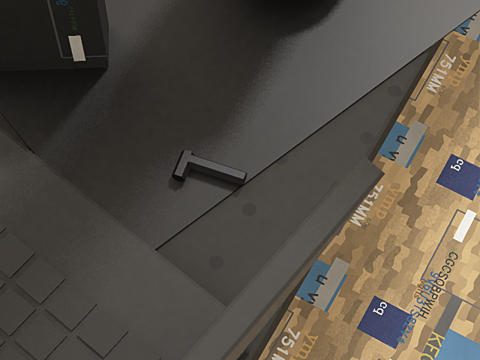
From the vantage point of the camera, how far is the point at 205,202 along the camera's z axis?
19.77 inches

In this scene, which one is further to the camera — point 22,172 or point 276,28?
point 276,28

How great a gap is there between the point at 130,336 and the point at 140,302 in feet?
0.05

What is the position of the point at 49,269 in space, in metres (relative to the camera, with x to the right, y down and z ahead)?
(-0.086, 0.040, 0.474)

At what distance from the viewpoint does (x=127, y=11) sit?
1.802ft

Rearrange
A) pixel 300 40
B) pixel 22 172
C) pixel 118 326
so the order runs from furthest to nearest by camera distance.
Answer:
pixel 300 40, pixel 22 172, pixel 118 326

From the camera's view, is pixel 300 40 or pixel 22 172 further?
pixel 300 40

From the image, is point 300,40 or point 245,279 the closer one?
point 245,279

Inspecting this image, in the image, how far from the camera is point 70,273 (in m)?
0.47

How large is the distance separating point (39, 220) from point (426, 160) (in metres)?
0.91

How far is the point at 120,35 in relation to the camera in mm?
543

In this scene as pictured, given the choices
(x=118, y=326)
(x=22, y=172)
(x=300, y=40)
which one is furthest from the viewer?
(x=300, y=40)

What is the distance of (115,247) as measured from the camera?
0.48 metres

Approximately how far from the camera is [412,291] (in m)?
1.25

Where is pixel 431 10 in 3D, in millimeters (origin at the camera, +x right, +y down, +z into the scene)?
(100, -89, 553)

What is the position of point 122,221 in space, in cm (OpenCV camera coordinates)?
(-5.5, 2.0, 49.7)

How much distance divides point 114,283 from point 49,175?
63mm

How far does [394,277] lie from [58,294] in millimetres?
839

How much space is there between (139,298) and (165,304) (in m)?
0.01

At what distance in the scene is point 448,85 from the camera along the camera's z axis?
4.530ft

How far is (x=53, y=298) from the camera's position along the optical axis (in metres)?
0.47

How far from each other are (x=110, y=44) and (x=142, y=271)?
0.13 m

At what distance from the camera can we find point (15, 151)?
19.72 inches
